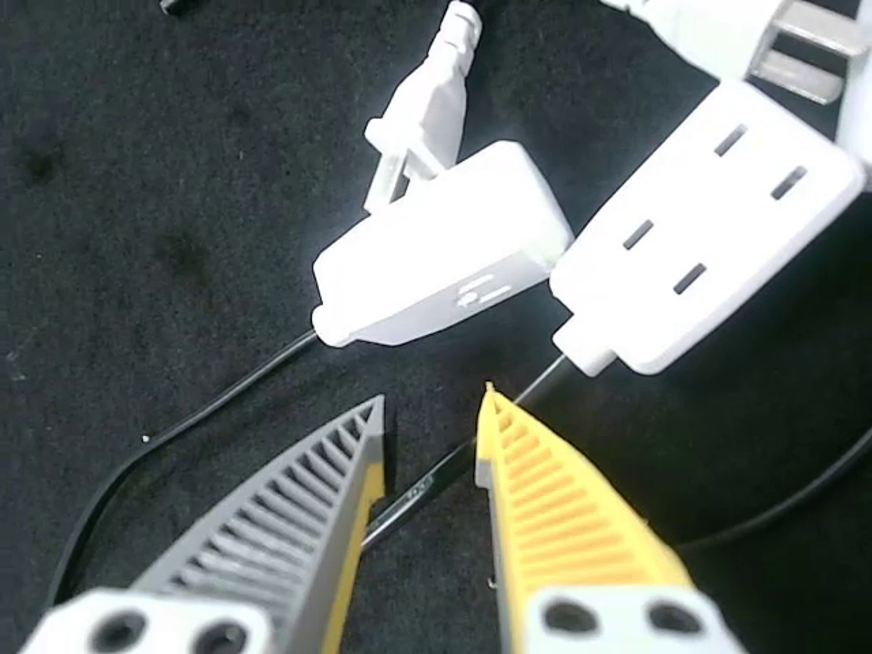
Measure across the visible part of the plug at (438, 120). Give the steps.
Real span ≈ 1.8 cm
Opposite edges: (396, 92), (461, 136)
Apparent span = √((461 - 396)² + (136 - 92)²) = 78 px
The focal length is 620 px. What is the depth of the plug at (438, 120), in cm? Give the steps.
Depth = focal length · real span / apparent span = 620 · 1.8 / 78 = 14.3 cm
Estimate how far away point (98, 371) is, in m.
0.178
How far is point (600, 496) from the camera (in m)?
0.097
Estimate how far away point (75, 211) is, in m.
0.186
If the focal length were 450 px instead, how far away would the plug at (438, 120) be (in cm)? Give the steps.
Depth = focal length · real span / apparent span = 450 · 1.8 / 78 = 10.4 cm
